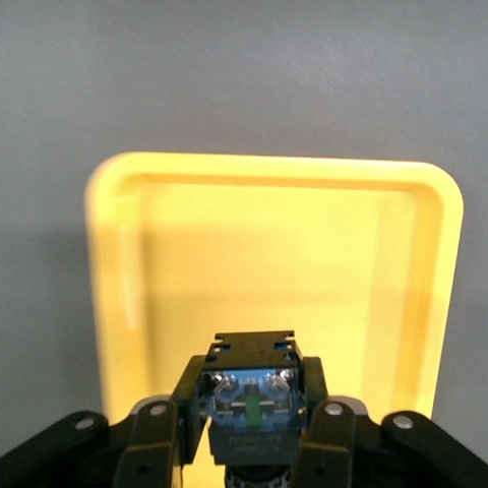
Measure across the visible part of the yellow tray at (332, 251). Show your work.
Physical span ≈ 26.7 cm
Edges: (94, 287), (451, 286)
Span in the image = √((451 - 94)² + (287 - 286)²) = 357 px
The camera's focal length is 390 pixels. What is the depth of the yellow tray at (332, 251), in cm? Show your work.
Distance = focal length · physical span / span in the image = 390 · 26.7 / 357 = 29.2 cm
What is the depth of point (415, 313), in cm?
32.0
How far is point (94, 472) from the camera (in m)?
0.104
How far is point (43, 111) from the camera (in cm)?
28.6
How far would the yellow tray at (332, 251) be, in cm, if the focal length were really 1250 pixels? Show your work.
Distance = focal length · physical span / span in the image = 1250 · 26.7 / 357 = 93.5 cm
